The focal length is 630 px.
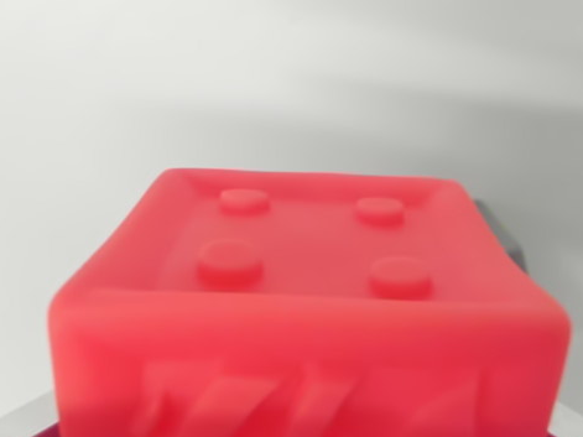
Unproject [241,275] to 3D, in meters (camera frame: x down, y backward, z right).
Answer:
(0.007, -0.072, -0.006)

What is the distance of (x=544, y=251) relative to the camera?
0.267 meters

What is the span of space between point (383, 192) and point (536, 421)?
4.0cm

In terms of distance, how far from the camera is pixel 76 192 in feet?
0.870

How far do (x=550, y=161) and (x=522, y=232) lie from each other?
0.032 metres

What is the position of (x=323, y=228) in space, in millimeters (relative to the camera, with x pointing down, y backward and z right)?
(1, -88, 5)

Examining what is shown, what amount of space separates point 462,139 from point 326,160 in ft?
0.184

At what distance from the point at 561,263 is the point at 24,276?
0.760ft

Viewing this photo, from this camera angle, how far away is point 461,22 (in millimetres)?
237

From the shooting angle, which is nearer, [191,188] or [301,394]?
[301,394]

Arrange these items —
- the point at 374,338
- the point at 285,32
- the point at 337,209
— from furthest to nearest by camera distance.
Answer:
the point at 285,32
the point at 337,209
the point at 374,338

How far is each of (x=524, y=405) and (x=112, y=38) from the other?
0.217 metres

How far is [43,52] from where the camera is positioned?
9.72 inches

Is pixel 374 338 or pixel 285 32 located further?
pixel 285 32

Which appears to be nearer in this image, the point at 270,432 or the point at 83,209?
the point at 270,432

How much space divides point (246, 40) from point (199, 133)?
0.042m

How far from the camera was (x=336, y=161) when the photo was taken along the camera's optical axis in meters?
0.257

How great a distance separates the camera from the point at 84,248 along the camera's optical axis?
10.75 inches

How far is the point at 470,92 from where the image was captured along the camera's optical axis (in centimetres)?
24.6

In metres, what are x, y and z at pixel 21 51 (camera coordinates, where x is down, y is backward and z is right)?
(-0.065, -0.247, -0.105)

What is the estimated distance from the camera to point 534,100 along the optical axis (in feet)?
0.807

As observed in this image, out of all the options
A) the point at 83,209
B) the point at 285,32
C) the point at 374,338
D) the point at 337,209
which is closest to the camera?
the point at 374,338

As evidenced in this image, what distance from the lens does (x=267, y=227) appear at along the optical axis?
8.7 cm
